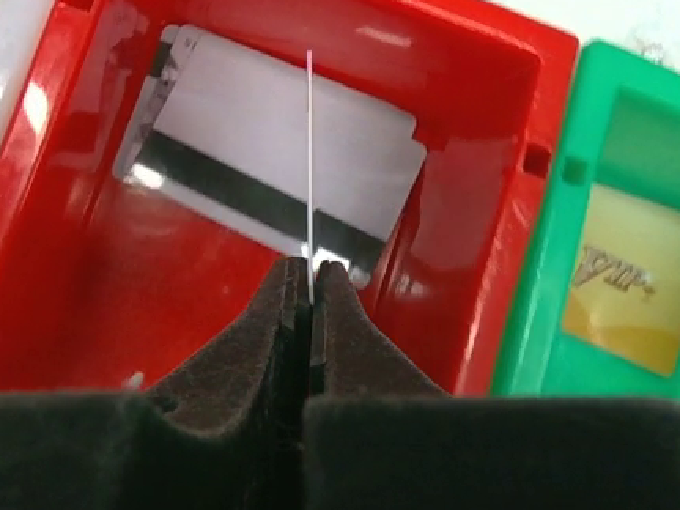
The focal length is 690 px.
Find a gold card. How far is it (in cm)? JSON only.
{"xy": [643, 258], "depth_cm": 25.1}
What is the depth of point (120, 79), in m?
0.188
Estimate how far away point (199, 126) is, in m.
0.221
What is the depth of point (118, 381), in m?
0.212
